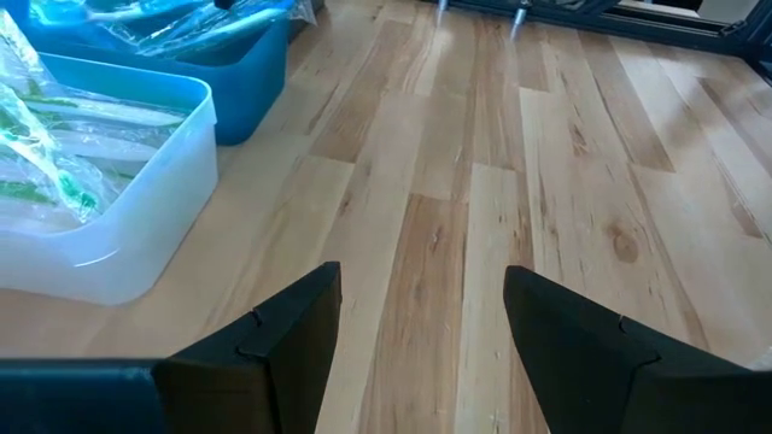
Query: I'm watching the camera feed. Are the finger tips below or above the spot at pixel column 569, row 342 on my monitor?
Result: above
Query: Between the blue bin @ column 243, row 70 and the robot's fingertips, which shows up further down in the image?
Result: the robot's fingertips
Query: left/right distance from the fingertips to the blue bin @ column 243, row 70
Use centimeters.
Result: left by 10.6 cm
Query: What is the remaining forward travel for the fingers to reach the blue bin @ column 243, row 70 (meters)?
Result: about 0.176 m
